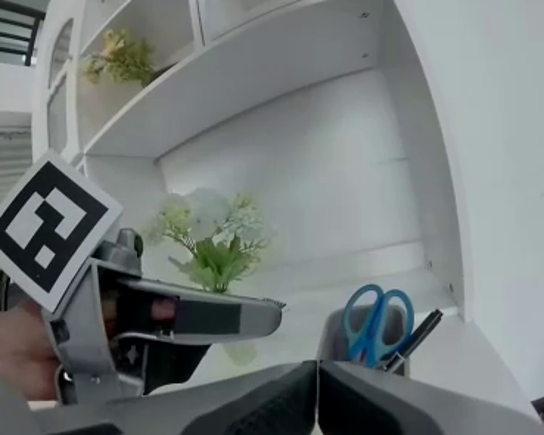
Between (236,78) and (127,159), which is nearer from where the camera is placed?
(236,78)

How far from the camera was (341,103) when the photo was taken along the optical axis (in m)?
0.496

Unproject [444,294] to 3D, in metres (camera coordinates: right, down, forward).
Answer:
(0.296, 0.127, 0.296)

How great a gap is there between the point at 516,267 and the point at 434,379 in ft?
1.572

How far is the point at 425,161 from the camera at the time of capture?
31.6 cm

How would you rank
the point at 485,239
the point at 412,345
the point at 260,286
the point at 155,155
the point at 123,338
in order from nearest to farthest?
the point at 123,338
the point at 412,345
the point at 485,239
the point at 260,286
the point at 155,155

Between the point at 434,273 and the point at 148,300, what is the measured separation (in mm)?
486

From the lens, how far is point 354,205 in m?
0.506

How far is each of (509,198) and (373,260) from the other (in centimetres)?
37.9

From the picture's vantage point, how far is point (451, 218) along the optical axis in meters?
0.243

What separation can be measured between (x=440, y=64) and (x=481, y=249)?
0.464m

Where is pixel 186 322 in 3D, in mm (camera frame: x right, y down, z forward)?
(-54, 61, 124)

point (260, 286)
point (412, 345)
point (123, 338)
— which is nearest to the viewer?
point (123, 338)

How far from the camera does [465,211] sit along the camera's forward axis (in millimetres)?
217

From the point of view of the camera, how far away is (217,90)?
1.515 feet

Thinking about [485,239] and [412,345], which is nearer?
[412,345]

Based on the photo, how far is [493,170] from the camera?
36.6cm

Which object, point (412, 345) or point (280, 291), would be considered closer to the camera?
point (412, 345)

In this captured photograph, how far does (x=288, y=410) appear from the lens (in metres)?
0.069

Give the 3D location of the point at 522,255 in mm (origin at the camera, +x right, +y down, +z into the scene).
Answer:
(623, 71, 340)

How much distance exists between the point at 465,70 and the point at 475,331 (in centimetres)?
57.2

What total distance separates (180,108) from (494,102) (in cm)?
72.3

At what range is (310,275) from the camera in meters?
0.551
